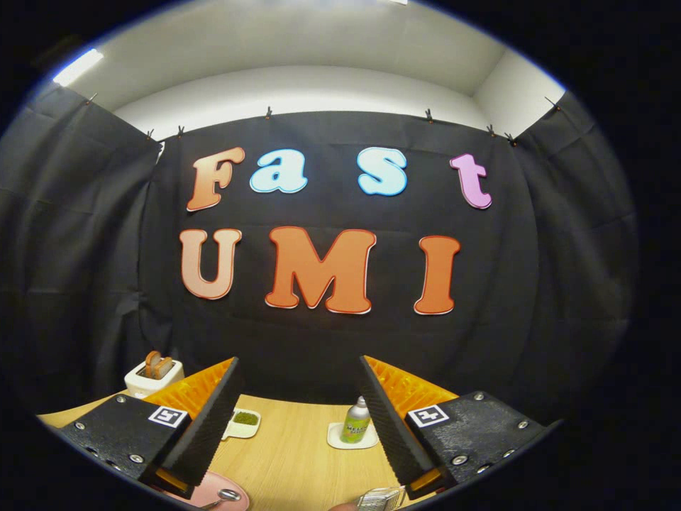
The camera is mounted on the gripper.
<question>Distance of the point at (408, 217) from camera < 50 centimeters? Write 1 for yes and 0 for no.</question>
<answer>0</answer>
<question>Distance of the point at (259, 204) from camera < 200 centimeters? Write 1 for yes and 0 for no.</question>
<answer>1</answer>
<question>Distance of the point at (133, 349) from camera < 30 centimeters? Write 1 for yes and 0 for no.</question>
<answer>0</answer>
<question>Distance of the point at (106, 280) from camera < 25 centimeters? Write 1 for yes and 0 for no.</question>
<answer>0</answer>
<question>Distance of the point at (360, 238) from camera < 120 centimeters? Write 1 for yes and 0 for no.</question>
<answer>1</answer>
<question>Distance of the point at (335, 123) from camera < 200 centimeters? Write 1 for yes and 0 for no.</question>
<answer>1</answer>
